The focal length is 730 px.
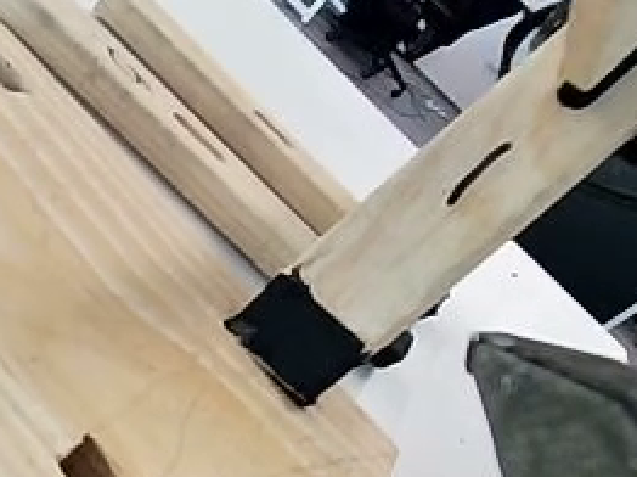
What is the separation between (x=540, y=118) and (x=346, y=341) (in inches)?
3.69

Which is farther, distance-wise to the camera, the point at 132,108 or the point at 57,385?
the point at 132,108

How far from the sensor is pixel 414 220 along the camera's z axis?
0.253 metres

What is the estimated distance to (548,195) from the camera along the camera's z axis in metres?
0.255

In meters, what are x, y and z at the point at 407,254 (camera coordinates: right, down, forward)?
(0.028, 0.006, 0.251)

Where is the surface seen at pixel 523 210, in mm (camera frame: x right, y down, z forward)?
(64, -8, 255)

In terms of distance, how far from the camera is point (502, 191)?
0.253 m

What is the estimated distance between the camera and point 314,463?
216 mm

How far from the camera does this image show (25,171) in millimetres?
203

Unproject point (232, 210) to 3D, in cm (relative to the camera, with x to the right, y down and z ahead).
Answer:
(-3.6, -1.2, 31.0)

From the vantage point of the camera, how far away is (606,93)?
255 millimetres

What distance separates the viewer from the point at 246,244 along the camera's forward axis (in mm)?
314

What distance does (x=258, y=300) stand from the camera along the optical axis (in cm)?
23.9

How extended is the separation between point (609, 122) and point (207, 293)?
135 mm

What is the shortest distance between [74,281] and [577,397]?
13.9 cm

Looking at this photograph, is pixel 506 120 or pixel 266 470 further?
pixel 506 120

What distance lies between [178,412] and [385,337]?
0.088 meters

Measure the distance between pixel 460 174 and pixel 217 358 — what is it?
10.2cm

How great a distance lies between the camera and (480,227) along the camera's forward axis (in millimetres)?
253

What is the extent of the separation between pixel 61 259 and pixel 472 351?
12.2 cm
